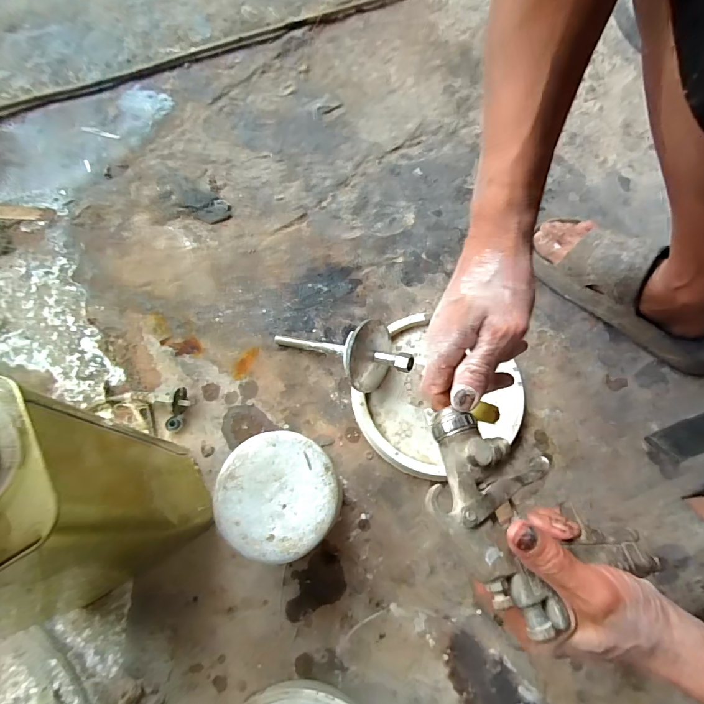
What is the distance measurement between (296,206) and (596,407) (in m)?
0.493

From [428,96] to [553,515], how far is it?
2.214 feet

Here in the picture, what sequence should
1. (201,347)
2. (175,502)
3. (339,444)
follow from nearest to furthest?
(175,502)
(339,444)
(201,347)

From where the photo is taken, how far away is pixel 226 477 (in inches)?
12.63

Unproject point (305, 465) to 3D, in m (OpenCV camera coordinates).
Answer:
(-0.039, 0.095, 0.326)

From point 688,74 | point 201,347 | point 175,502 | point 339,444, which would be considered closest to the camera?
point 688,74

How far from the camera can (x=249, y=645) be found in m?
0.392

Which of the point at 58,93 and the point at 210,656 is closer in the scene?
the point at 210,656

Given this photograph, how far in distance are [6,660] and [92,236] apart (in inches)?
20.07

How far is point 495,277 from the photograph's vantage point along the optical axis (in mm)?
262

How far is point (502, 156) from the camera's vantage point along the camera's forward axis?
0.256 metres

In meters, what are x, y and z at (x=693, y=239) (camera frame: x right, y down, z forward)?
(0.332, -0.109, 0.378)

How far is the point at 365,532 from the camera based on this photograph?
17.01 inches

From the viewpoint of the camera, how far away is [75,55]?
0.700 meters

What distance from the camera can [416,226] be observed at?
0.571 meters

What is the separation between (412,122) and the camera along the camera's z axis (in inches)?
25.41

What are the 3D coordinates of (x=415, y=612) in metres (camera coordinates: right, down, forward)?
(0.066, 0.272, 0.405)

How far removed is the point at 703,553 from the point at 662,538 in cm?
3.1

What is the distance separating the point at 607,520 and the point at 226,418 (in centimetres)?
44.2

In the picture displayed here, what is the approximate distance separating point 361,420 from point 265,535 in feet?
0.617

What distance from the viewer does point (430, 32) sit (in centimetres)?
72.5

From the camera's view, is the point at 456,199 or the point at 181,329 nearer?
the point at 181,329

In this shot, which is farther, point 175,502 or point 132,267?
point 132,267
